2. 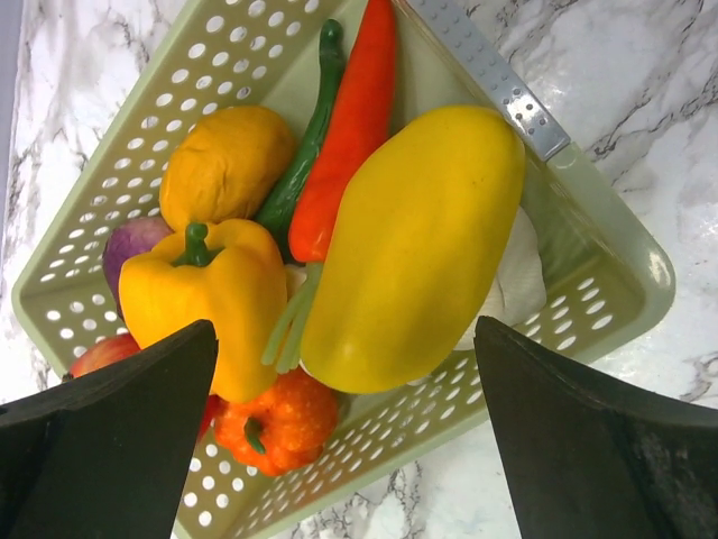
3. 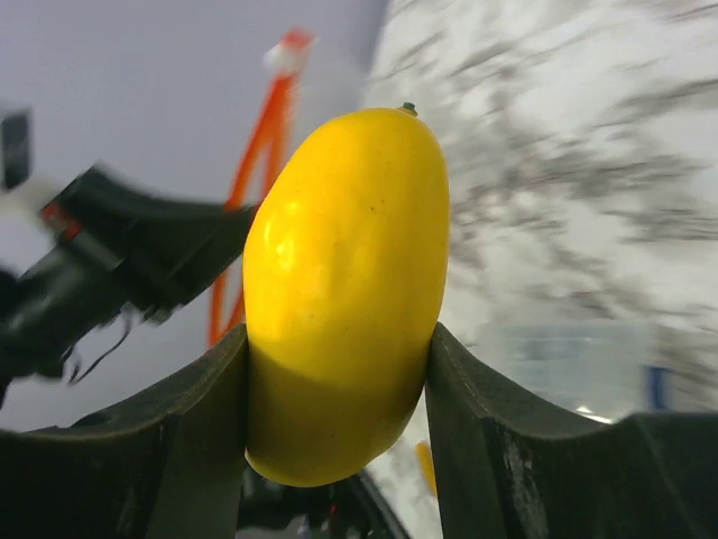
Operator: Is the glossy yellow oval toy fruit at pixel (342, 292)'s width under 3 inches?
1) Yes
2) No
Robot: 1
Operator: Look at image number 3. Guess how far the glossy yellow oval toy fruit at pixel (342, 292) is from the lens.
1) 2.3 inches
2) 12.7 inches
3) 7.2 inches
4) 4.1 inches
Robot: 4
